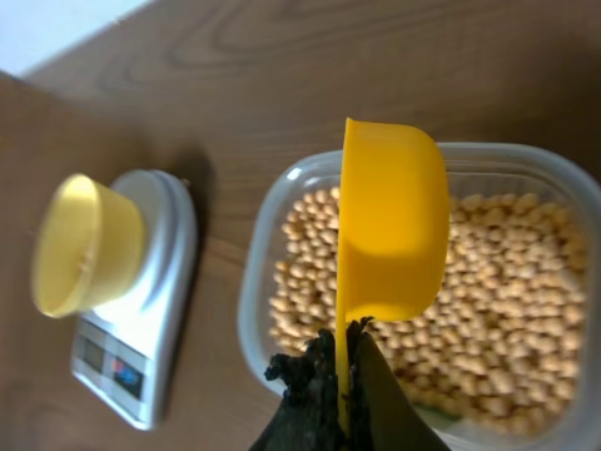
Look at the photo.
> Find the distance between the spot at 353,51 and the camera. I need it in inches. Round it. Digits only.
12
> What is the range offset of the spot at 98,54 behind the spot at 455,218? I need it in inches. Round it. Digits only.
19
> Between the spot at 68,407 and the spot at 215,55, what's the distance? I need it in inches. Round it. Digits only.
16
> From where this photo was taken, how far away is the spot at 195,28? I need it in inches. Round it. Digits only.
19
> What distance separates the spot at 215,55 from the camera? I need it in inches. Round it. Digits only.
17
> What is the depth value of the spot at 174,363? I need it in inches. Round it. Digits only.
14
